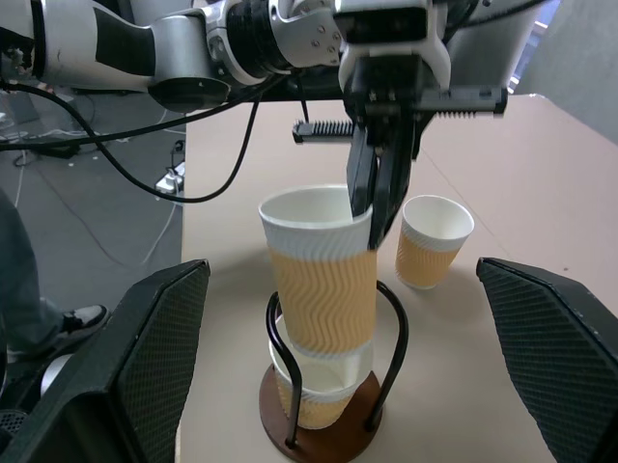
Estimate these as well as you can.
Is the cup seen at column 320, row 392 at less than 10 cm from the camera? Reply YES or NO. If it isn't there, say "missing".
NO.
